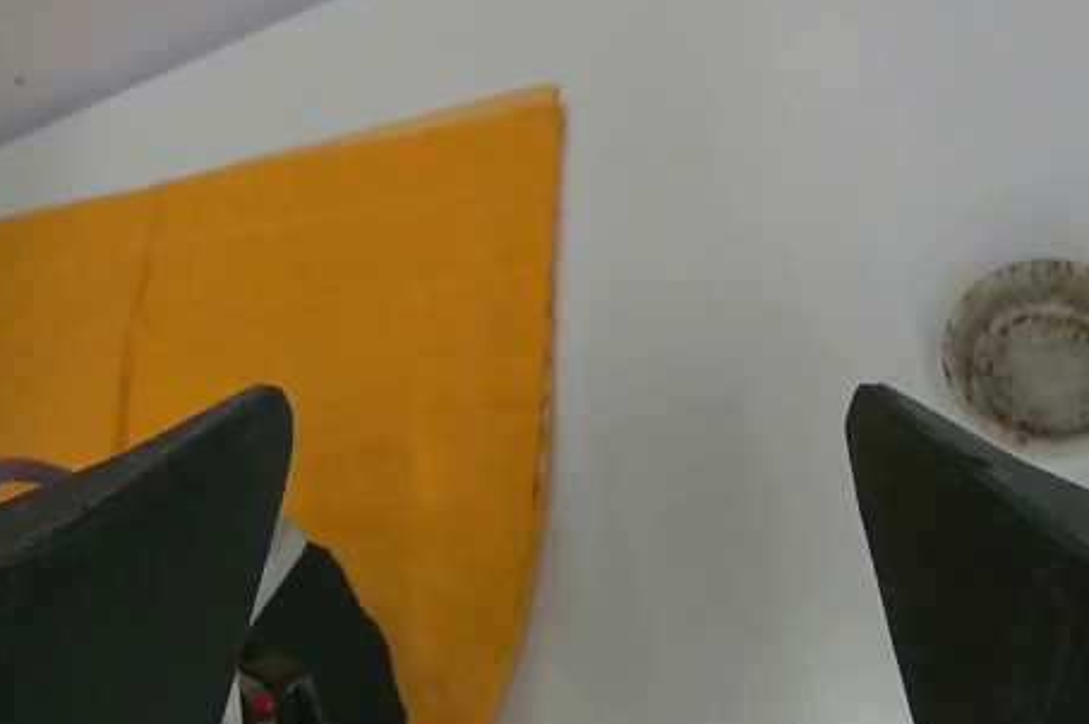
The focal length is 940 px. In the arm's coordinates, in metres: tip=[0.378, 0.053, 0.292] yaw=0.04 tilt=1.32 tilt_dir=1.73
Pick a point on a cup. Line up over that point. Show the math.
Cup: pixel (1047, 351)
Going straight down, the gripper lands at: (858, 572)
Error right in the image: about 0.084 m
Error up in the image: about 0.079 m
Image right, in the arm's axes = (cos(yaw), sin(yaw)) = (cos(0.04), sin(0.04)) = (0.999, 0.040)
Image up, in the arm's axes = (-sin(yaw), cos(yaw)) = (-0.040, 0.999)
Move = error right * image right + error up * image up = 0.084 * (0.999, 0.040) + 0.079 * (-0.040, 0.999) = (0.081, 0.082) m
Goal = tip + move = (0.378, 0.053) + (0.081, 0.082) = (0.459, 0.135) m
Distance to move = sqrt(0.081^2 + 0.082^2) = 0.115 m
Already lined up (within 0.02 m)? 0.115 >= 0.02, so no
